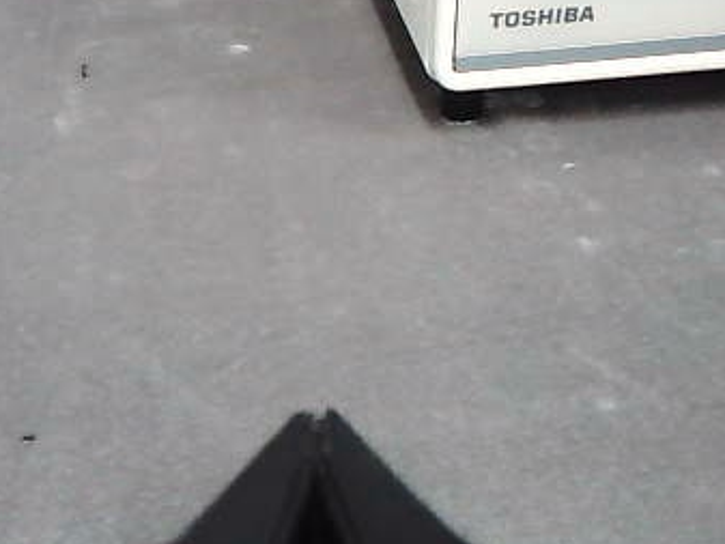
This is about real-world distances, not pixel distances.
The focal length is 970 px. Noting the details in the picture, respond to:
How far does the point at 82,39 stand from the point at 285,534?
44.0cm

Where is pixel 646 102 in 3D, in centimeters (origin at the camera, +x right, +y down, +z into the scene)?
(12.4, -7.4, 43.2)

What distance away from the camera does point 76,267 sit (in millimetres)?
338

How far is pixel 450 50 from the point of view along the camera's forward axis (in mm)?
384

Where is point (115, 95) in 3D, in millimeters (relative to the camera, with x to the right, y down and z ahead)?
(-113, -81, 441)

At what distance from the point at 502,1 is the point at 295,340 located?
159 mm

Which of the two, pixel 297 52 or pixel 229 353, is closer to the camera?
pixel 229 353

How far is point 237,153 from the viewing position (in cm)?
40.1

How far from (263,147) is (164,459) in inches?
6.70

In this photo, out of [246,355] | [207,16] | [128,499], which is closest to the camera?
[128,499]

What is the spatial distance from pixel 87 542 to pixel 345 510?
0.167 meters

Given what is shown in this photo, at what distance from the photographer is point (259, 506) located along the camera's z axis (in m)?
0.102

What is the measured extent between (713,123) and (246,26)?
0.232 meters

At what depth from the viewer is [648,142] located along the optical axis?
40.5 cm

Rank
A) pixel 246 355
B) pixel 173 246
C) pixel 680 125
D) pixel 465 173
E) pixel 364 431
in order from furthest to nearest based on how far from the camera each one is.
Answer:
pixel 680 125, pixel 465 173, pixel 173 246, pixel 246 355, pixel 364 431

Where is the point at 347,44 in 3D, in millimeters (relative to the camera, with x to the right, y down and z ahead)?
(-8, -114, 485)

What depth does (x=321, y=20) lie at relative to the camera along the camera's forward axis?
50.7 cm

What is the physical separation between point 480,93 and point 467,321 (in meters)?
0.135

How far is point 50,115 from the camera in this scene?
1.398 ft

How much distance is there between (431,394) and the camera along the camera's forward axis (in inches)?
11.41

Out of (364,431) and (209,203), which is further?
(209,203)

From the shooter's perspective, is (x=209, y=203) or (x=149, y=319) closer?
(x=149, y=319)

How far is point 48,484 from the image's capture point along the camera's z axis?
261 millimetres
